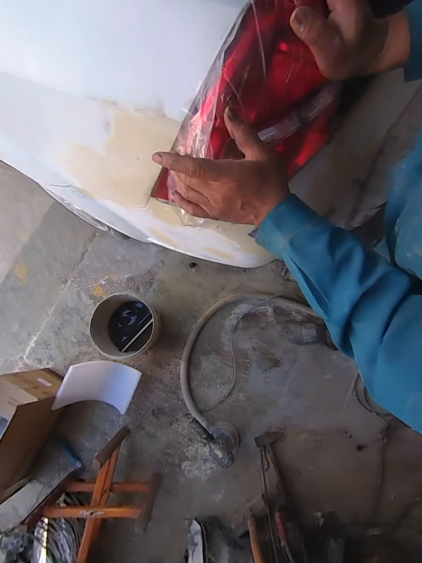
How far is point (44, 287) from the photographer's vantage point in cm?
134.0

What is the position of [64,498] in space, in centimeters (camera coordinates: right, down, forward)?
(-58.4, 86.4, 105.3)

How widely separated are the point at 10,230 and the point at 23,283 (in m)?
0.345

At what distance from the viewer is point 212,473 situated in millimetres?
1172

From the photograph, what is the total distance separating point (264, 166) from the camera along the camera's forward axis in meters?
0.332

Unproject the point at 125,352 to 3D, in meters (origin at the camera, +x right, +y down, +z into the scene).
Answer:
(-0.374, 0.312, 1.161)

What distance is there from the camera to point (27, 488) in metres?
1.154

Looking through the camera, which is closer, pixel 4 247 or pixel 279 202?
pixel 279 202

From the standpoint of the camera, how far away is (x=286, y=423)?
1221 millimetres

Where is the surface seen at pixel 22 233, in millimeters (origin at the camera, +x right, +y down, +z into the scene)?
(-1028, -263, 1441)

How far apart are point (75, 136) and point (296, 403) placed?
131.5 cm

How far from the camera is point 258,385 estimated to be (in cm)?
125.6

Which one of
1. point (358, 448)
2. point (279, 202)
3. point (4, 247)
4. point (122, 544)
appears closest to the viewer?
point (279, 202)

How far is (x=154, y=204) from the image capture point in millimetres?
590

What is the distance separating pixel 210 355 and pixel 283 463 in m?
0.572

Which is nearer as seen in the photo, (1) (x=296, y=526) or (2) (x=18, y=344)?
(1) (x=296, y=526)

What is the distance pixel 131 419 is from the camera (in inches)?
48.04

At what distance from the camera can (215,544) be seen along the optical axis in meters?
1.142

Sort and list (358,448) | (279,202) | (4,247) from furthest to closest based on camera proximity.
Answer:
(4,247) → (358,448) → (279,202)

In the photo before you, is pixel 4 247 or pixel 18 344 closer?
pixel 18 344

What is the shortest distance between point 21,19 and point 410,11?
0.536 metres

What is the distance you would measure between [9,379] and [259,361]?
40.43 inches

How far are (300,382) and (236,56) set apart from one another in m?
1.276
